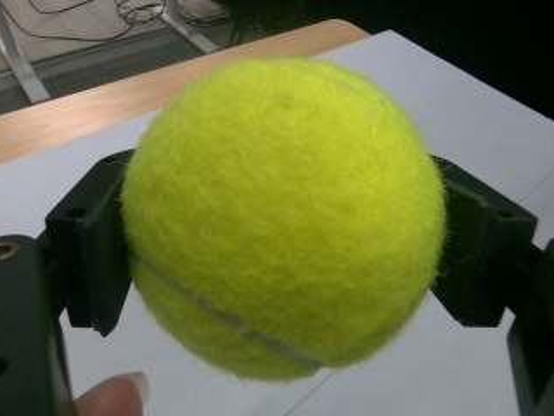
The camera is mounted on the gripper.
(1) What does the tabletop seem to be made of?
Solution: The tabletop seems to be made of light brown wood or a wood-look laminate.
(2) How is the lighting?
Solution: Fairly dim, with a dark background
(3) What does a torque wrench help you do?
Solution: It helps you tighten a bolt or nut to a specific torque.
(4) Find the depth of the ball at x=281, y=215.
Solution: The camera is 0.065 m from the ball at x=281, y=215.
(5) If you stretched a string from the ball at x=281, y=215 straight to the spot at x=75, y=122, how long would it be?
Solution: approx 0.407 m
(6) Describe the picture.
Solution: A fuzzy yellow tennis ball is held between two black gripper jaws above a white sheet on a table, with a fingertip at the bottom edge and cables on the floor behind.
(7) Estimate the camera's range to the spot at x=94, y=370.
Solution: Estimated at 0.219 m.
